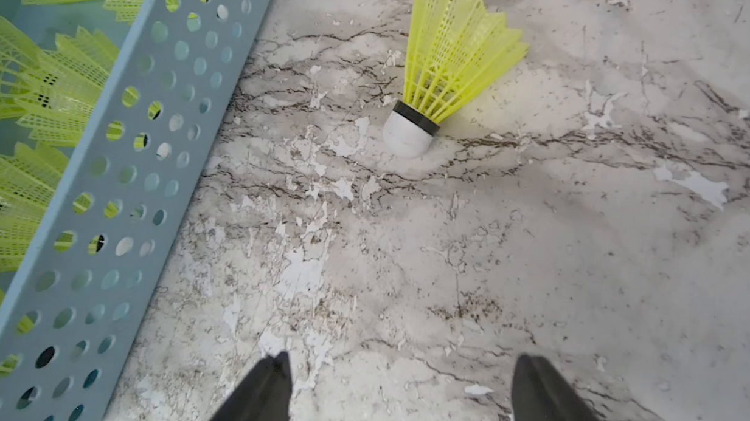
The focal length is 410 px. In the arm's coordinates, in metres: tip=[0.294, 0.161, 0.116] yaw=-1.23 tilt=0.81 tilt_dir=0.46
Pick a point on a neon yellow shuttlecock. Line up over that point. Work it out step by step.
Neon yellow shuttlecock: pixel (466, 47)
Where the gripper would land: (420, 345)
Gap right in the picture: about 0.026 m
Gap up in the picture: about 0.121 m
Picture right, in the arm's axes = (cos(yaw), sin(yaw)) = (cos(-1.23), sin(-1.23)) = (0.334, -0.942)
Picture up, in the arm's axes = (-sin(yaw), cos(yaw)) = (0.942, 0.334)
Move = gap right * picture right + gap up * picture up = 0.026 * (0.334, -0.942) + 0.121 * (0.942, 0.334) = (0.123, 0.016) m
New position = tip + move = (0.294, 0.161) + (0.123, 0.016) = (0.417, 0.177) m
Length of the move = sqrt(0.123^2 + 0.016^2) = 0.124 m
Lined up already (within 0.02 m)? 0.124 >= 0.02, so no
